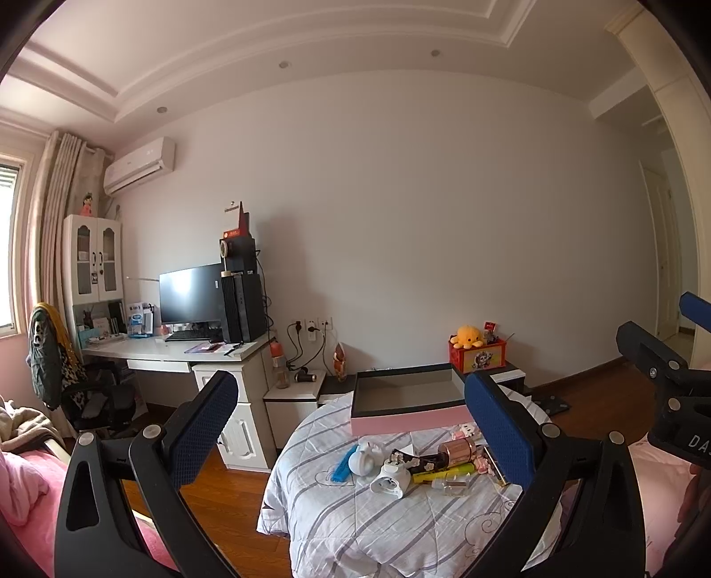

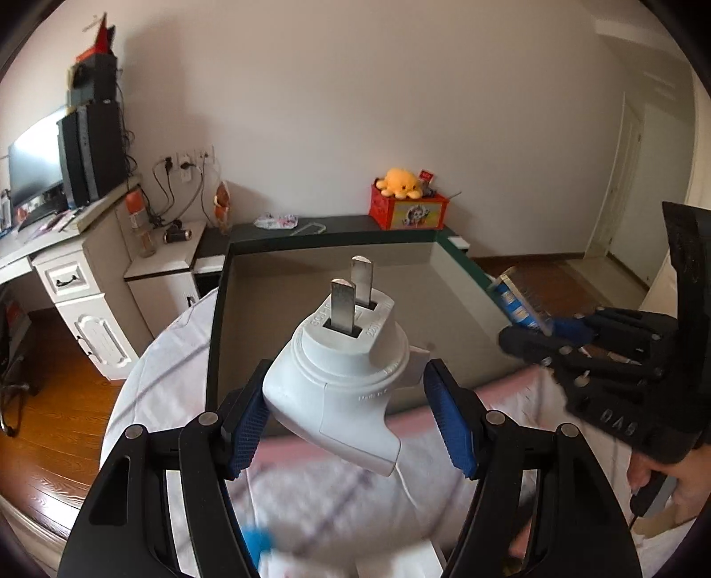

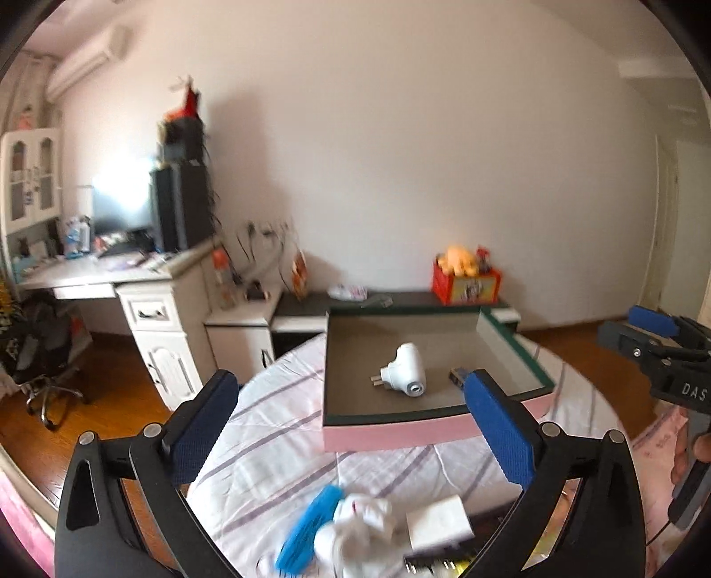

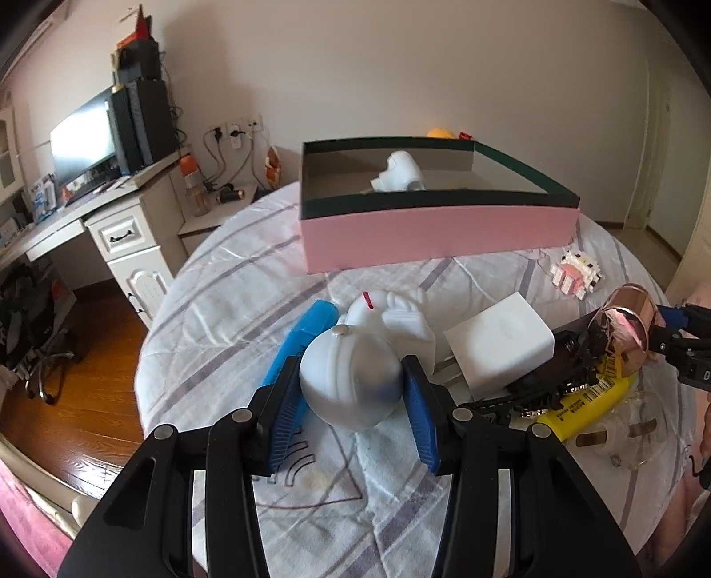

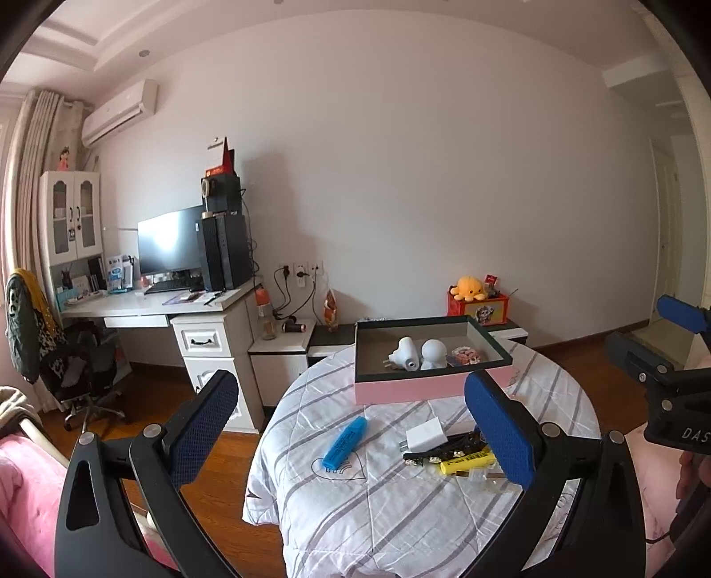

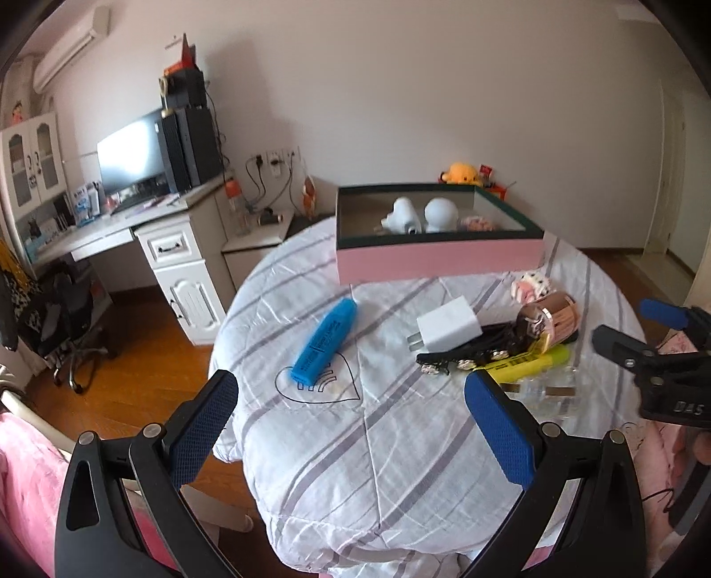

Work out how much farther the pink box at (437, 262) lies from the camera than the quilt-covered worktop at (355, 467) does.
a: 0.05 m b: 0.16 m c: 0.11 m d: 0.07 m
b
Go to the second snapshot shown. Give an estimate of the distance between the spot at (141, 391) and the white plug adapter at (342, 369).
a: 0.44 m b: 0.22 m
b
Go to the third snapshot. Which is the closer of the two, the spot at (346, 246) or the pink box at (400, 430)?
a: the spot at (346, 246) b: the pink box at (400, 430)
b
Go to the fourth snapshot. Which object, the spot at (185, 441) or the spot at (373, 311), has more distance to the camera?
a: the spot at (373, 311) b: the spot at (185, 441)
a
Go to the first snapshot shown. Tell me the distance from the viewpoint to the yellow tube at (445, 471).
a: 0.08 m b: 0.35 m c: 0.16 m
b
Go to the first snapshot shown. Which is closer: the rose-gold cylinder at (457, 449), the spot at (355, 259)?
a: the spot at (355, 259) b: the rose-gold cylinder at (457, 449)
b
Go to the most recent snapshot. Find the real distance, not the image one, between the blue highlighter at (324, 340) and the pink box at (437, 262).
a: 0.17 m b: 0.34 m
a
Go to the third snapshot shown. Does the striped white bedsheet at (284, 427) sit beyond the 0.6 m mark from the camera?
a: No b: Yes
a
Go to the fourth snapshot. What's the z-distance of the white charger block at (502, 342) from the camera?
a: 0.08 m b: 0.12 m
b
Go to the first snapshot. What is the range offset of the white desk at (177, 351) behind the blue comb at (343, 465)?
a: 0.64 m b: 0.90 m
b
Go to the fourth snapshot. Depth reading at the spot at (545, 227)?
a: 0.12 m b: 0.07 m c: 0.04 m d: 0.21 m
d
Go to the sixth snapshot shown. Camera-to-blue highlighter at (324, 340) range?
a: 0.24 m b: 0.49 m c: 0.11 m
a
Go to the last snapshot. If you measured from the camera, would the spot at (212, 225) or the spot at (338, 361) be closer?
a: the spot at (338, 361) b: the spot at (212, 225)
a
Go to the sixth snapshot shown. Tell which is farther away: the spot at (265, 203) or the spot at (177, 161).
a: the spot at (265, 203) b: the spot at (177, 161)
a
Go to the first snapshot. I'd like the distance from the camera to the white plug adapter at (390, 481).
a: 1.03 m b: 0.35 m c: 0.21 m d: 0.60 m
b
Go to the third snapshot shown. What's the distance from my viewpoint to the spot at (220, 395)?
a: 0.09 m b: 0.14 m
a
